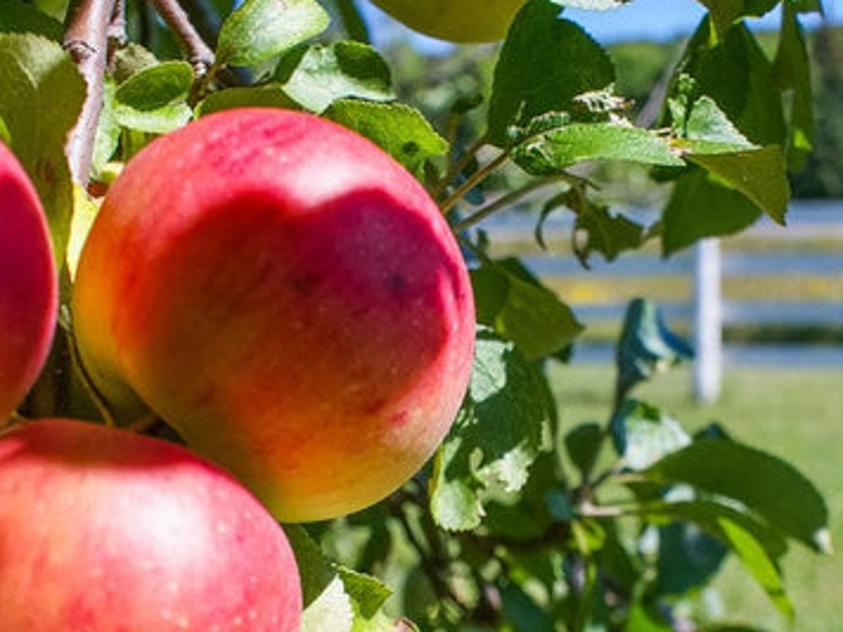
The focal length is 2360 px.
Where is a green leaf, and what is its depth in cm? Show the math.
Pixel: (39, 117)
Opposite edges: (22, 34), (62, 263)
Span in pixels = √((62 - 22)² + (263 - 34)²) = 232 px
Real span ≈ 4.3 cm
Depth = focal length · real span / span in pixels = 2360 · 4.3 / 232 = 43.7 cm
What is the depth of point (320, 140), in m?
0.428
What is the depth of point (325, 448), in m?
0.424
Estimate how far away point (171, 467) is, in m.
0.398
